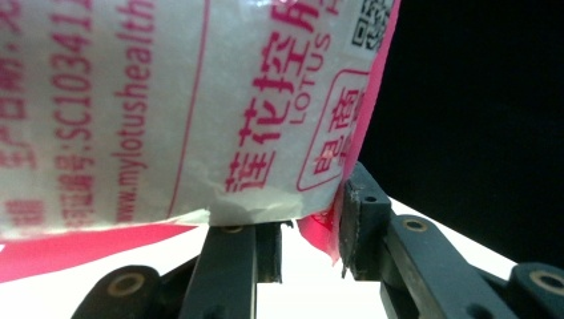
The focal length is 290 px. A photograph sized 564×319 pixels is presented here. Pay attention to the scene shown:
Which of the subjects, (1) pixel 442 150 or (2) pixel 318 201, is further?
(1) pixel 442 150

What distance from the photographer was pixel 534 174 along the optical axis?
218 millimetres

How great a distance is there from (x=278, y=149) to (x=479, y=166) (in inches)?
9.30

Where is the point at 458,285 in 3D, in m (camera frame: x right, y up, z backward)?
(0.033, -0.023, -0.053)

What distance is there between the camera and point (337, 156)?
73 mm

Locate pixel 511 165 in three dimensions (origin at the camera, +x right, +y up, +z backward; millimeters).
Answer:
(180, -4, -224)

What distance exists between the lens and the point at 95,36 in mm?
41

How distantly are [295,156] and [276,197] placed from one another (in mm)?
12

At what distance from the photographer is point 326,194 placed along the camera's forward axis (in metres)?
0.08

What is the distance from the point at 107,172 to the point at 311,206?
0.05 metres

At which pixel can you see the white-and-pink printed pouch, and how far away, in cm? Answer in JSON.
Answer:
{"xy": [200, 105], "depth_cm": 5.2}

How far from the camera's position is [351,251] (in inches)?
3.14

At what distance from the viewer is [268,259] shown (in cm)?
7.9

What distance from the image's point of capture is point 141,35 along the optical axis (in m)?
0.04

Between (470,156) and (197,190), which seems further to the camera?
(470,156)

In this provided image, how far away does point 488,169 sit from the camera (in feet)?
0.76
